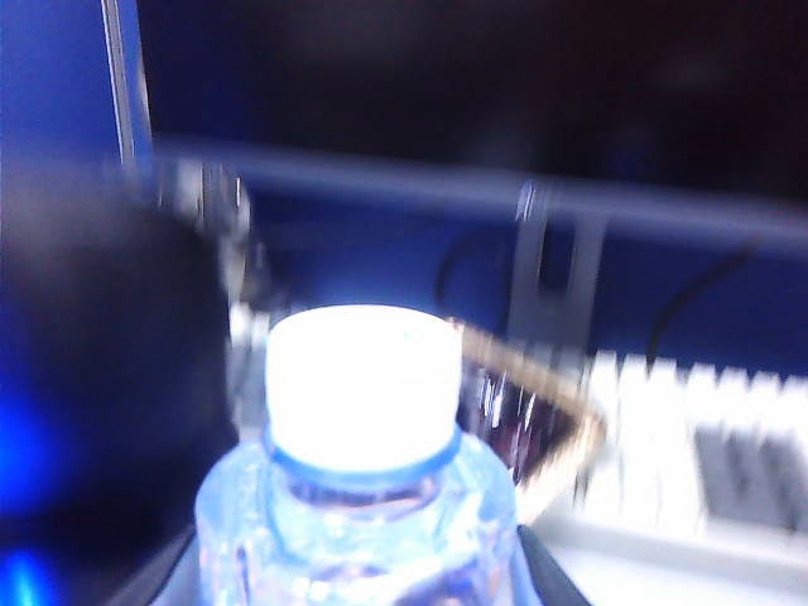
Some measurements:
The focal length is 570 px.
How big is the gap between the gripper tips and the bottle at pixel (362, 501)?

I estimate 2.0 cm.

